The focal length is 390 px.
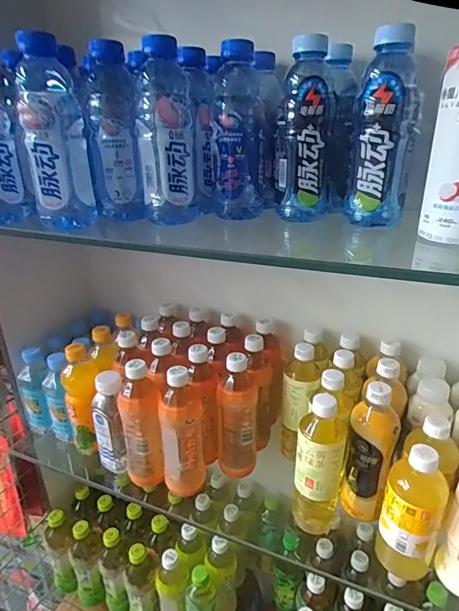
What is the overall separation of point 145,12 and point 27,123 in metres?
0.362

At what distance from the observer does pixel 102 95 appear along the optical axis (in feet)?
1.547

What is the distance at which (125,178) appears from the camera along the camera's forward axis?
50.2 centimetres

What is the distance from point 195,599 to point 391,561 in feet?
1.334

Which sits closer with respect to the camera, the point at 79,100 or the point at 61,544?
the point at 79,100

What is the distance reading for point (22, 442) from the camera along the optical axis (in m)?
0.774

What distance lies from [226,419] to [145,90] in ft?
1.510

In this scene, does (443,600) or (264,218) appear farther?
(443,600)

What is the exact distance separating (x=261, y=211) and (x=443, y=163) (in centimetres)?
22.6

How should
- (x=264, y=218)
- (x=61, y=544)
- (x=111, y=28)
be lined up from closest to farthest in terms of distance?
(x=264, y=218) → (x=111, y=28) → (x=61, y=544)

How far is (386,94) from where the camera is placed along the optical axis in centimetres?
41.2

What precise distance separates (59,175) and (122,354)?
0.307m

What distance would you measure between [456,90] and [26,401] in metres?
0.778

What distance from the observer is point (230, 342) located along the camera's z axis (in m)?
0.719

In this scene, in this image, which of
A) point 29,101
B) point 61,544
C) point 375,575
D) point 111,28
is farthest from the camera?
point 61,544

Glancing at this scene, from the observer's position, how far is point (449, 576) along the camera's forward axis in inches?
18.78

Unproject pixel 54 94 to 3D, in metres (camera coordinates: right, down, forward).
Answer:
(-0.195, -0.236, 0.434)

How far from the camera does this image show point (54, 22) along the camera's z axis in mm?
771

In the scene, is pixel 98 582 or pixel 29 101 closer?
pixel 29 101

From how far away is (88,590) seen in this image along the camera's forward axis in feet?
2.776

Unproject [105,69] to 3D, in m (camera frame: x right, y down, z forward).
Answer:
(-0.148, -0.281, 0.464)

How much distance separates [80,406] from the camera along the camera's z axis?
65.7 cm

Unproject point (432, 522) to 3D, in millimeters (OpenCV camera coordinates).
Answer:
(238, 254, 455)
